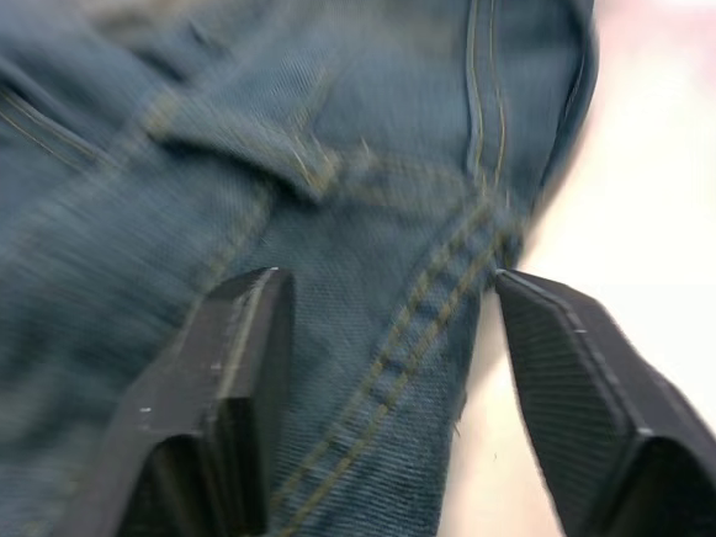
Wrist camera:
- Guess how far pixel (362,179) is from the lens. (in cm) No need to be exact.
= 12
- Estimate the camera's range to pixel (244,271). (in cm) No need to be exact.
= 11
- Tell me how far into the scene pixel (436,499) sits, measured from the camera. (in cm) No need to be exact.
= 9
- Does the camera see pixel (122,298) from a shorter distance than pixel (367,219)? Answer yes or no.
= yes
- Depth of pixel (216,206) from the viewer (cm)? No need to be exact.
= 11
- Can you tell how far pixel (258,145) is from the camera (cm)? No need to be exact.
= 11
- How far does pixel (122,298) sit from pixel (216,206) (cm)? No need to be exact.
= 3
